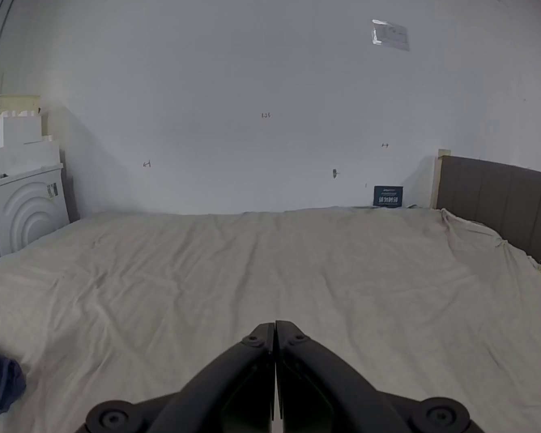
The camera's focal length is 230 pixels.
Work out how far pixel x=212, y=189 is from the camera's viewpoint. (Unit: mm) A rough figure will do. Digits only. 1150
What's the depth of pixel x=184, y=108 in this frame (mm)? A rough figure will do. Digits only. 1036
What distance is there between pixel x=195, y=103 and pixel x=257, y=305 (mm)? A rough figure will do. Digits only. 1013
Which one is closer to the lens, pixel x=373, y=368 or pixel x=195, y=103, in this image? pixel x=373, y=368
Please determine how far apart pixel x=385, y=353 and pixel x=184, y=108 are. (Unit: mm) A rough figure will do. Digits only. 1231
